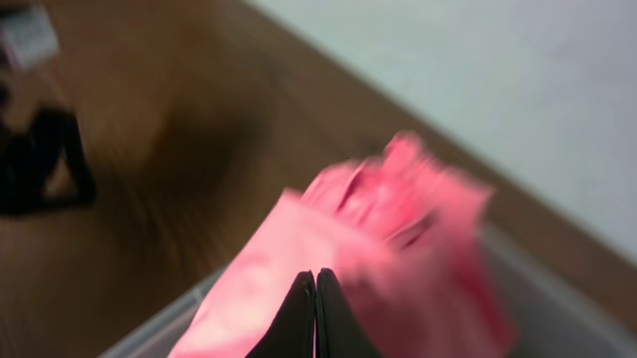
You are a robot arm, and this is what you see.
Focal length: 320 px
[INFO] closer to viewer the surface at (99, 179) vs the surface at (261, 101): The surface at (99, 179)
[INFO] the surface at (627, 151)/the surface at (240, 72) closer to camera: The surface at (627, 151)
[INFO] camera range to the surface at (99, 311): 254 mm
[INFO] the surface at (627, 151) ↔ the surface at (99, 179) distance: 509 mm
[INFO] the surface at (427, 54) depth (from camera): 387 mm
